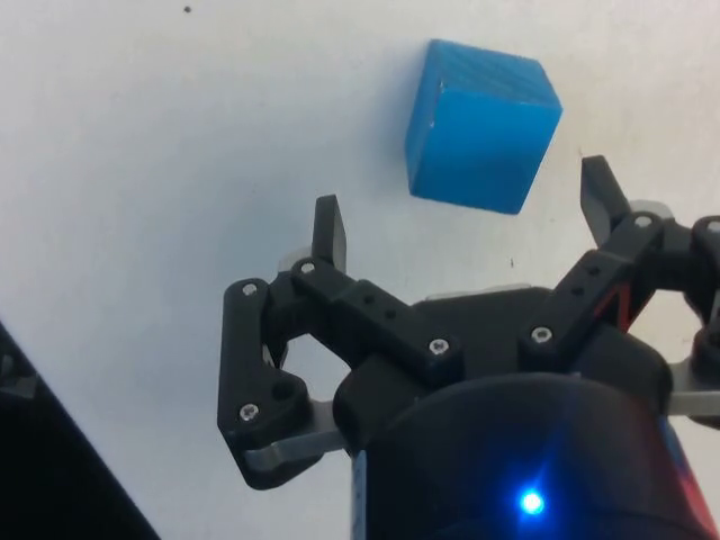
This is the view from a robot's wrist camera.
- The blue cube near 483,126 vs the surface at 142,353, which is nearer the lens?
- The blue cube near 483,126 is closer.
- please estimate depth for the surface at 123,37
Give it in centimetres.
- About 29.6 centimetres from the camera.
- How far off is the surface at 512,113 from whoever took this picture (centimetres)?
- About 26.3 centimetres from the camera.
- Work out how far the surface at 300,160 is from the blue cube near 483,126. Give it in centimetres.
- The distance is about 10.1 centimetres.
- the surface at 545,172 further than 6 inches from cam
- Yes.
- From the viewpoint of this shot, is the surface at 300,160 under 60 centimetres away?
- Yes.
